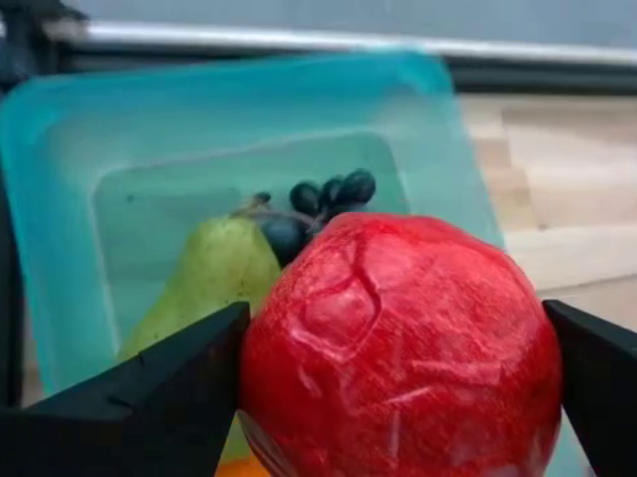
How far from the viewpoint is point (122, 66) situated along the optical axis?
0.257 m

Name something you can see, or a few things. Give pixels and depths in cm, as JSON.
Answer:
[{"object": "red apple", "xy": [402, 350], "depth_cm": 7.7}]

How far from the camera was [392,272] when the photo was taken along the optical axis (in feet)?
0.275

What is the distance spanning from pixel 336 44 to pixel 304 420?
263 millimetres

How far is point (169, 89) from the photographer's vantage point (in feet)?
0.714

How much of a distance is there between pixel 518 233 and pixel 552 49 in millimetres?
148

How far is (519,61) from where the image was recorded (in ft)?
0.966

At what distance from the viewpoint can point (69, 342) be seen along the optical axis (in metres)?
0.211

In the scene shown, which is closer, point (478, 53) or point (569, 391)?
point (569, 391)

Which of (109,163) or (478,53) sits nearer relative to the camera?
(109,163)

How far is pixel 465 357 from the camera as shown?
0.076m

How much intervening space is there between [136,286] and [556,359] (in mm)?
206

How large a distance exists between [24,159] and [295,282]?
174 mm

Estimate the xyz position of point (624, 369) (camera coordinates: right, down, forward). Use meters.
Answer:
(0.055, 0.024, 0.071)

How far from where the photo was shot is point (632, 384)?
70 millimetres

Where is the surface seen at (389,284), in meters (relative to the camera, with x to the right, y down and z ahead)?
(0.014, 0.009, 0.083)

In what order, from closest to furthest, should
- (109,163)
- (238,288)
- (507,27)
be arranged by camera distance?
(238,288) < (109,163) < (507,27)

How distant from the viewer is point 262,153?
0.851 feet
